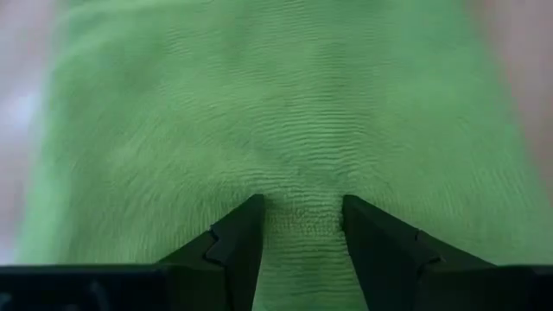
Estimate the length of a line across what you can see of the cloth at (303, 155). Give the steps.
Physical size ≈ 20.8 cm
Edge pixels: (40, 155), (526, 155)
Size in pixels = 526 − 40 = 486 px
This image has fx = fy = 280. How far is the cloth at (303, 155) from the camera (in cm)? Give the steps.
Distance = focal length × physical size / size in pixels = 280 × 20.8 / 486 = 12.0 cm
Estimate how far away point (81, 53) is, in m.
0.140
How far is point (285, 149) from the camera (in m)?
0.115
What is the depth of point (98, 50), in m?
0.139
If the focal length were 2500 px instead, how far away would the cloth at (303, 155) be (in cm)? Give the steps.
Distance = focal length × physical size / size in pixels = 2500 × 20.8 / 486 = 107.0 cm
